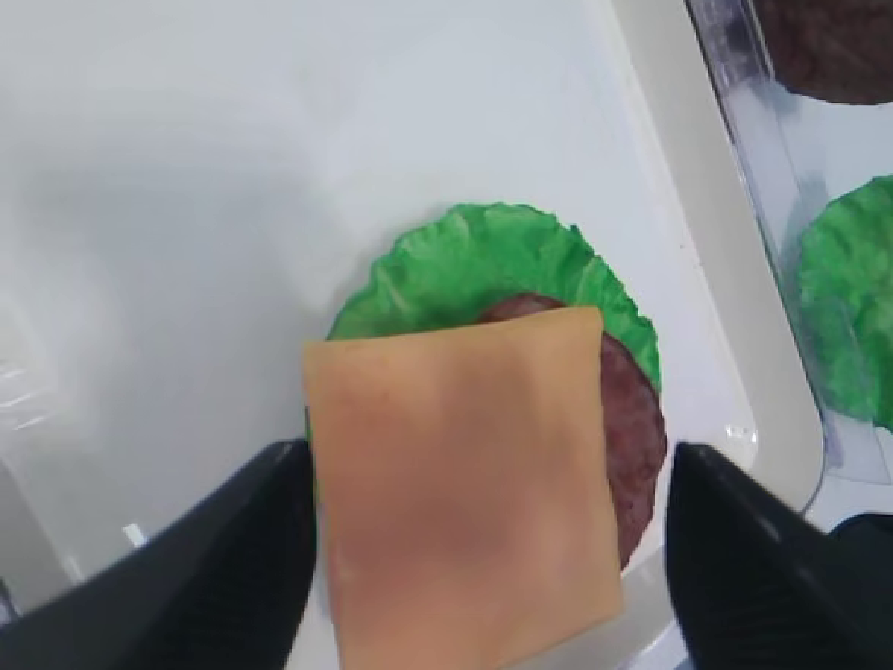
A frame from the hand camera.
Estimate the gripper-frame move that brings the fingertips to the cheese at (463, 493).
0.006 m to the left, then 0.029 m down, then 0.035 m forward
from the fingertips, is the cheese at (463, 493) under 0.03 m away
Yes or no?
no
